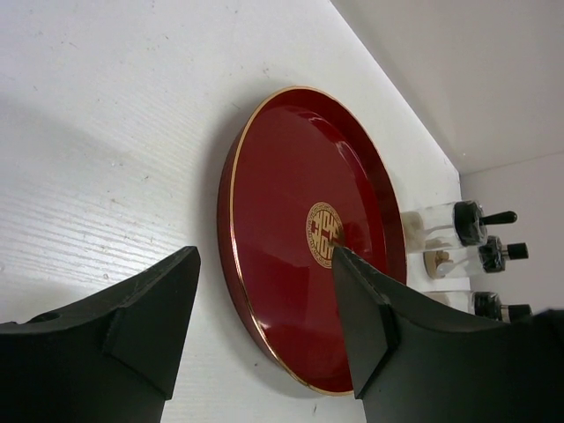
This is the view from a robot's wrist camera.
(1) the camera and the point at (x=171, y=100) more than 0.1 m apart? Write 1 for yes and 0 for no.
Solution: 1
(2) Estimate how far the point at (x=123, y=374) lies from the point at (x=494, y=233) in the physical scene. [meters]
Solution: 0.915 m
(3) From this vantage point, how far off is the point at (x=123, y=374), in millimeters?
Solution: 81 mm
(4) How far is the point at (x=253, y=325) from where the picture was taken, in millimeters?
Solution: 245 mm
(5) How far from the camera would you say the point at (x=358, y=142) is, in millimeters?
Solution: 434 mm
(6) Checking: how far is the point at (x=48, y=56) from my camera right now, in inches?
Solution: 7.7 in
